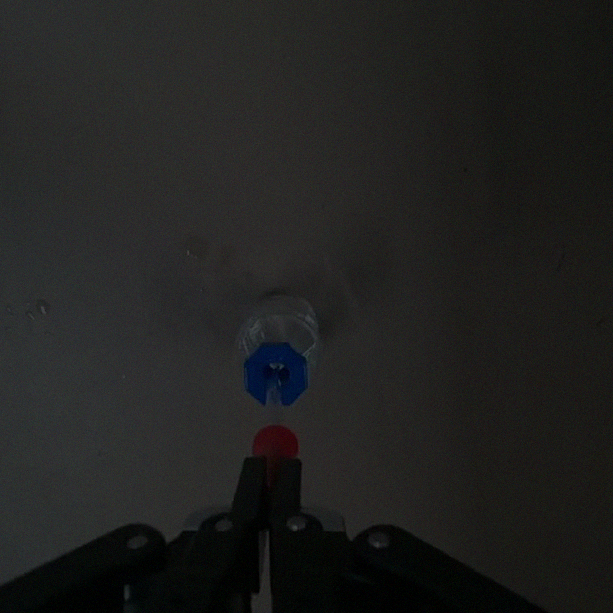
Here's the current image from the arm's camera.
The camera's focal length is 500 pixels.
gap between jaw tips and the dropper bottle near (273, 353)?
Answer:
11.7 centimeters.
